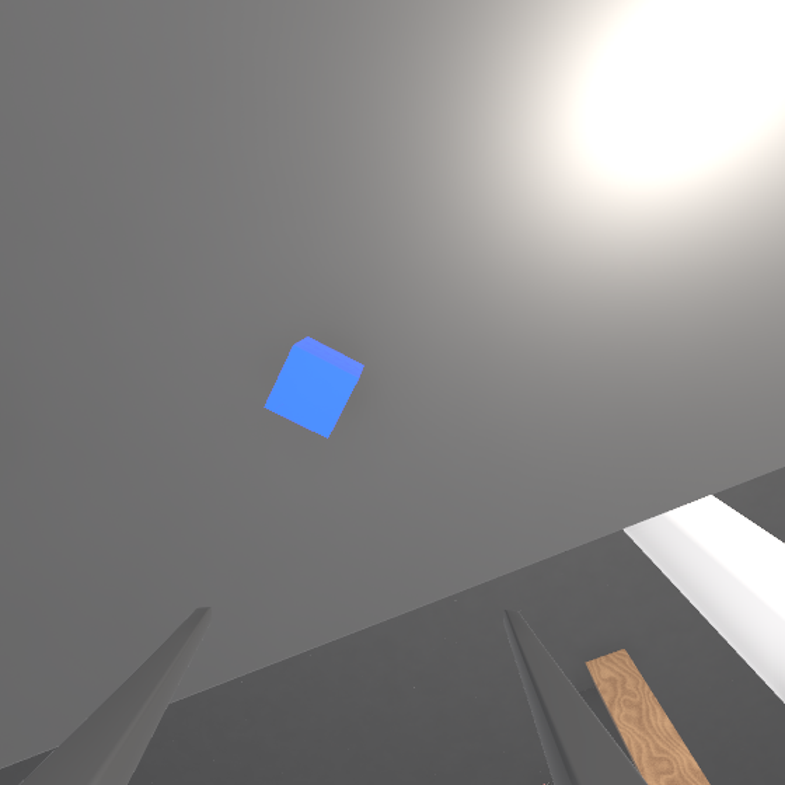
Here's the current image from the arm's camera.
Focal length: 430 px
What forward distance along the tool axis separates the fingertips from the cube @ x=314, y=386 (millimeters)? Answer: The fingertips would draw level with the cube @ x=314, y=386 after a forward move of 44 mm.
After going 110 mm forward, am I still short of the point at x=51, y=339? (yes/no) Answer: No.
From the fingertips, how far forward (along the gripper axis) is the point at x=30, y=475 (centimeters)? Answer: The forward distance from the fingertips along the gripper's axis to the point at x=30, y=475 is 7.3 cm.
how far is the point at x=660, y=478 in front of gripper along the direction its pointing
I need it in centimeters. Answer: To be level with the point at x=660, y=478, the gripper must still advance 7.1 cm.
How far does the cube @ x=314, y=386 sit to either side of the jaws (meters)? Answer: Measured sideways from the fingers, the position of the cube @ x=314, y=386 is 0.019 m to the left.
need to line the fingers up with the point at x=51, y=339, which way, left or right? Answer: To line up with the point at x=51, y=339, the gripper must shift left.
